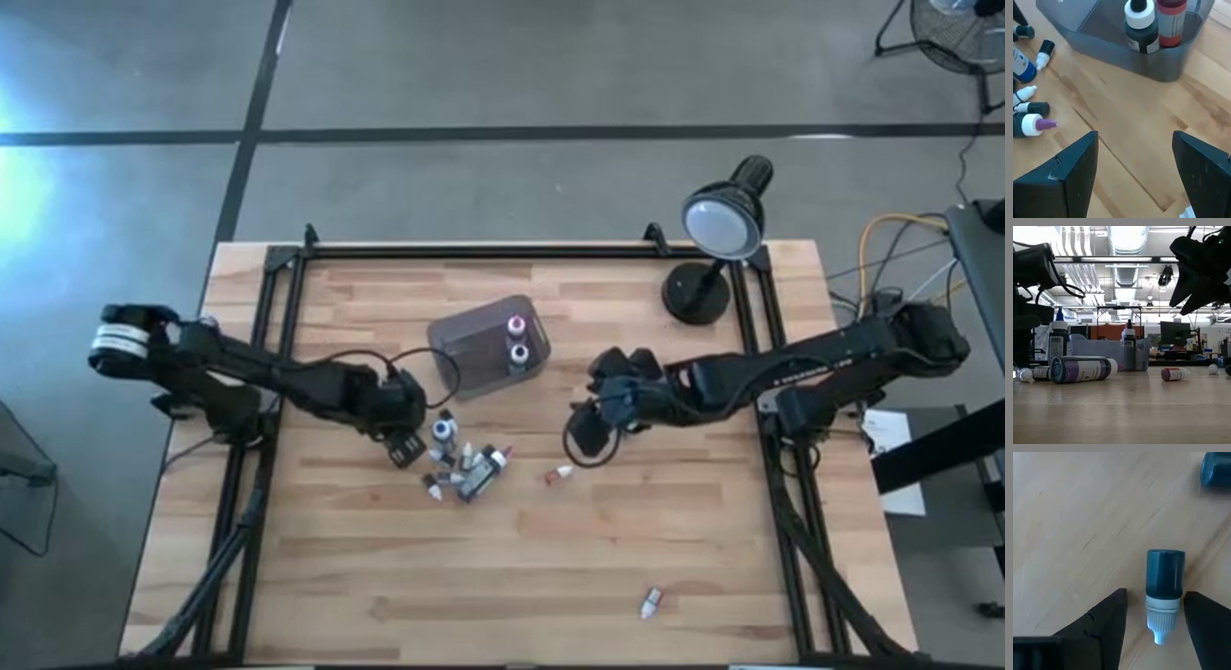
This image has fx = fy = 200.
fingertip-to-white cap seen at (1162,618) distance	1.8cm
